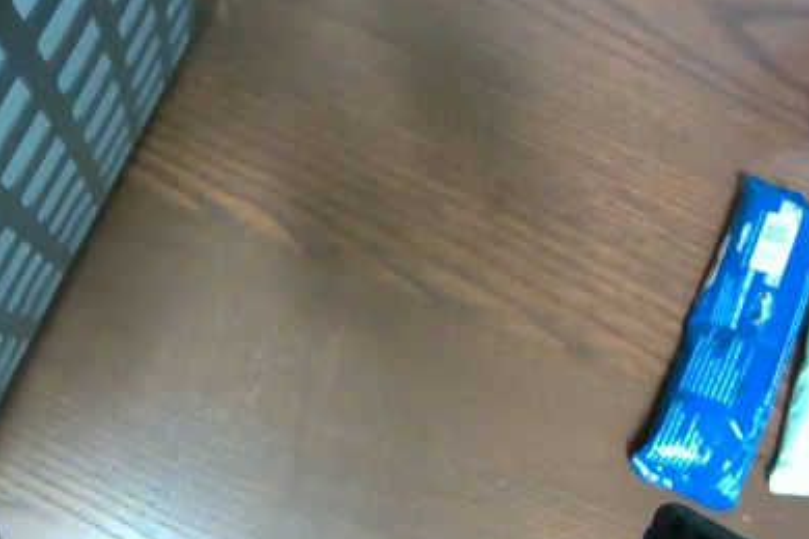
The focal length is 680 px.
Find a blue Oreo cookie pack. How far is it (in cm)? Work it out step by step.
Location: (747, 314)
Endpoints: (679, 491), (798, 195)
Size in the image = √((798 - 679)² + (491 - 195)²) = 319 px
True size ≈ 18.3 cm
Distance = focal length · true size / size in the image = 680 · 18.3 / 319 = 39.0 cm
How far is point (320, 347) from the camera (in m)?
0.377
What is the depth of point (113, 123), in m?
0.290
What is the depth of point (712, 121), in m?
0.421
